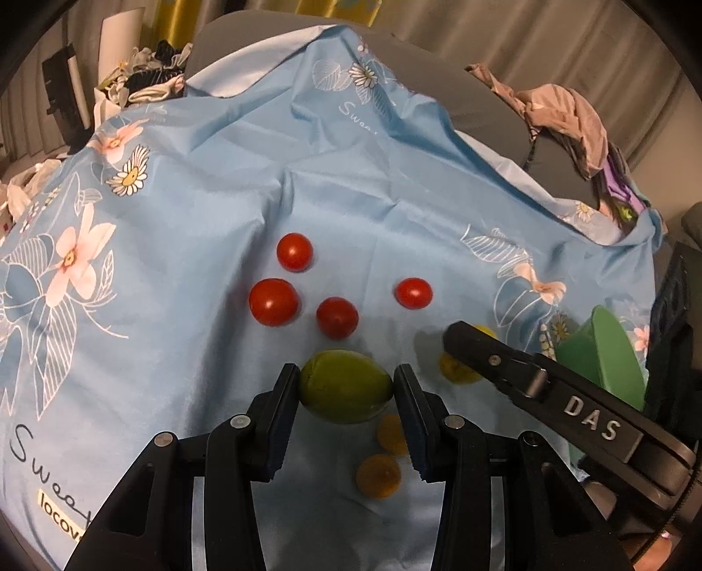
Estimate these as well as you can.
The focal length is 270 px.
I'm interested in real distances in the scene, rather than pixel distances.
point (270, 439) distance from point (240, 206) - 17 cm
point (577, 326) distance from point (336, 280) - 38 cm
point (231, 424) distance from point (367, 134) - 44 cm
